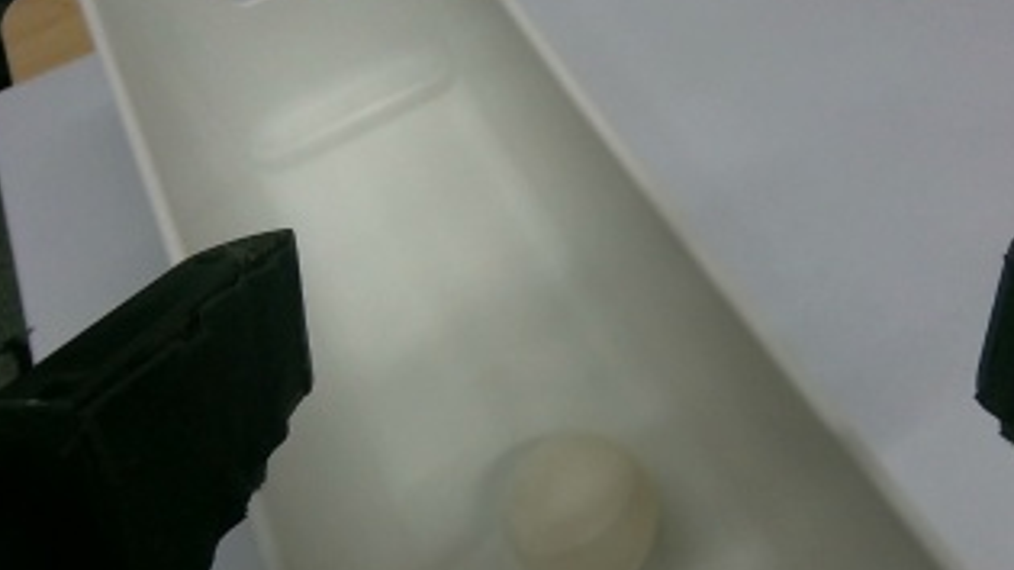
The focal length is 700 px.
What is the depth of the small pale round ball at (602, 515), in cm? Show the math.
Physical size ≈ 4.5 cm
Opposite edges: (503, 515), (658, 515)
Apparent size = 658 − 503 = 155 px
Depth = focal length × physical size / apparent size = 700 × 4.5 / 155 = 20.3 cm
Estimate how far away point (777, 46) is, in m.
0.28
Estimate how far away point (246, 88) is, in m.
0.26
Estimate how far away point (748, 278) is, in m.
0.23
